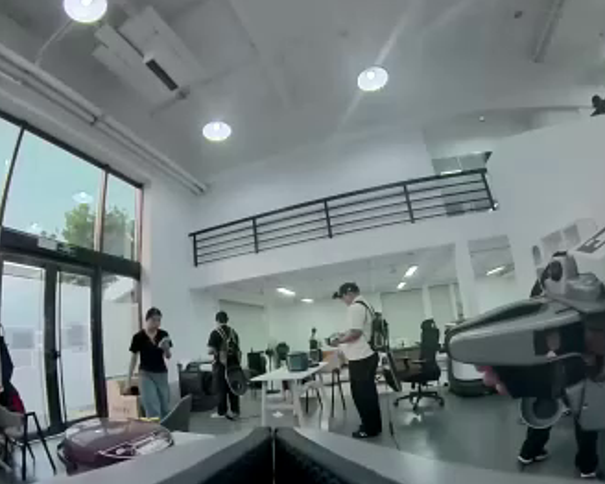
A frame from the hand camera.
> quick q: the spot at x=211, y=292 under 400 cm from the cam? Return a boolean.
false
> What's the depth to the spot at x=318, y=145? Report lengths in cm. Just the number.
571.1
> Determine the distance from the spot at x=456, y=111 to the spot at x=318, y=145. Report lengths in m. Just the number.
2.867
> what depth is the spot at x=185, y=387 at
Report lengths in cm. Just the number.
398.4
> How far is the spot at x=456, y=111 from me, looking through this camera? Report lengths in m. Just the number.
5.235
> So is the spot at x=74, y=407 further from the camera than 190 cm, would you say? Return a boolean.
true
